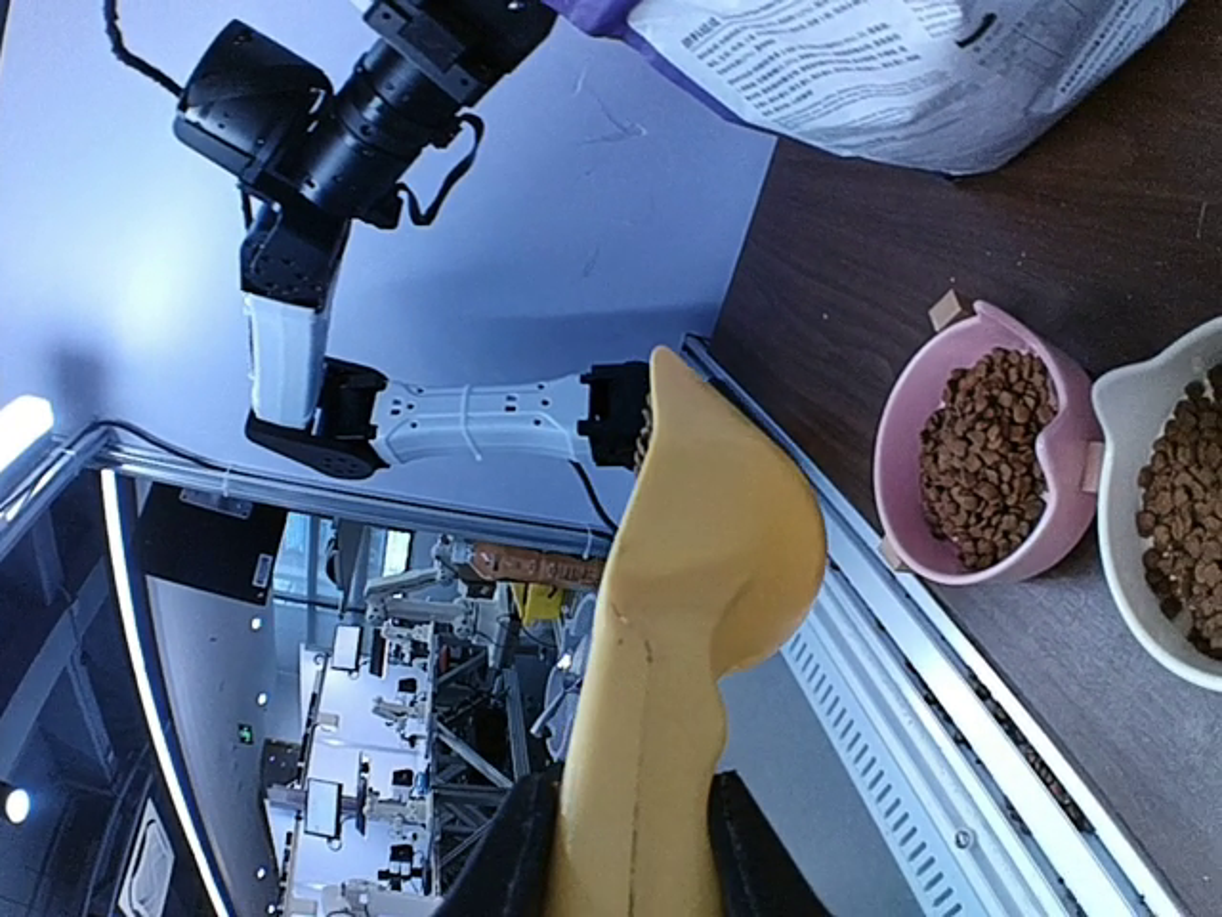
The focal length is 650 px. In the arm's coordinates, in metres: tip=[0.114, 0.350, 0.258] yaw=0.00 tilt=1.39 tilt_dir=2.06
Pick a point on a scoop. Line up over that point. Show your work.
Scoop: pixel (718, 554)
Where the gripper would land: (1220, 719)
Error right in the picture ≈ 0.008 m, after correcting for the viewing angle (in raw pixels, the point is left of the landing spot)
Error up in the picture ≈ 0.043 m
Picture right, in the arm's axes = (cos(yaw), sin(yaw)) = (cos(0.00), sin(0.00)) = (1.000, 0.000)
Picture up, in the arm's axes = (-sin(yaw), cos(yaw)) = (0.000, 1.000)
Move = error right · picture right + error up · picture up = 0.008 · (1.000, 0.000) + 0.043 · (0.000, 1.000) = (0.008, 0.043) m
Target = tip + move = (0.114, 0.350) + (0.008, 0.043) = (0.122, 0.393) m
Length of the move = √(0.008² + 0.043²) = 0.044 m
Lined up to begin with (within 0.02 m)? 0.044 ≥ 0.02, so no
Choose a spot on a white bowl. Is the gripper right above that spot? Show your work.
White bowl: pixel (1138, 396)
Where the gripper would land: (1220, 719)
Error right in the picture ≈ 0.037 m, after correcting for the viewing angle (in raw pixels, the point is left of the landing spot)
Error up in the picture ≈ 0.115 m
Picture right, in the arm's axes = (cos(yaw), sin(yaw)) = (cos(0.00), sin(0.00)) = (1.000, 0.000)
Picture up, in the arm's axes = (-sin(yaw), cos(yaw)) = (0.000, 1.000)
Move = error right · picture right + error up · picture up = 0.037 · (1.000, 0.000) + 0.115 · (0.000, 1.000) = (0.037, 0.115) m
Target = tip + move = (0.114, 0.350) + (0.037, 0.115) = (0.151, 0.465) m
Length of the move = √(0.037² + 0.115²) = 0.121 m
Lined up (within 0.02 m)? 0.121 ≥ 0.02, so no
